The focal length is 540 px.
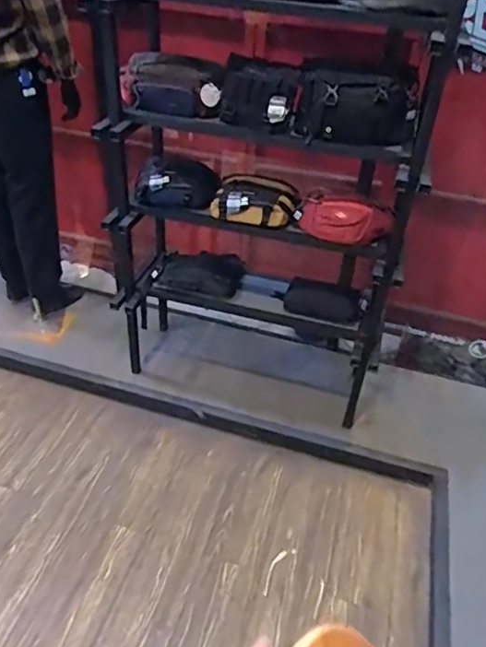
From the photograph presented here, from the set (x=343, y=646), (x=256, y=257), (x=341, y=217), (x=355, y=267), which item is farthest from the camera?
(x=256, y=257)

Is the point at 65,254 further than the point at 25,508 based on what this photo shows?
Yes

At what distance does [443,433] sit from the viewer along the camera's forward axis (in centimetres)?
206.0

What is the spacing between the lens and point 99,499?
5.710 feet

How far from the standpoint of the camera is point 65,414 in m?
2.014

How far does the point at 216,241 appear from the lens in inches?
90.04

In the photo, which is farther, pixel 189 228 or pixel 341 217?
pixel 189 228

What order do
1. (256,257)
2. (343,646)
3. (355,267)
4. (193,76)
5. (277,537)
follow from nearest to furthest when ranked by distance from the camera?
(343,646) < (193,76) < (277,537) < (355,267) < (256,257)

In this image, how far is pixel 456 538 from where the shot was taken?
1649 millimetres

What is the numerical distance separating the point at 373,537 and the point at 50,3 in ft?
6.024

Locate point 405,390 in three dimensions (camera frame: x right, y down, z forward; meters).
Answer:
(0.608, 0.248, 2.036)

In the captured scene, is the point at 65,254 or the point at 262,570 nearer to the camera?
the point at 262,570

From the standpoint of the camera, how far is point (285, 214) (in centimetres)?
156.1

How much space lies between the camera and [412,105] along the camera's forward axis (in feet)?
4.388

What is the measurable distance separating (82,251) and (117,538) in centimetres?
140.7

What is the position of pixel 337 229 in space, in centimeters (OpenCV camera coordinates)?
(26.8, -27.1, 152.5)

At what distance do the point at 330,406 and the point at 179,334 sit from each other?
666 mm

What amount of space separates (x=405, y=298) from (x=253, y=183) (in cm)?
118.0

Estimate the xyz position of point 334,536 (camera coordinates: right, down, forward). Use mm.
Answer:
(280, 651, 1690)

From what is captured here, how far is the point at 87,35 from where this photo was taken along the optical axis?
166.2cm

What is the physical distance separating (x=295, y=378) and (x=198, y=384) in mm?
388

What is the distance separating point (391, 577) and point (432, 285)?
1.290 meters

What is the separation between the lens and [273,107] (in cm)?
135.6
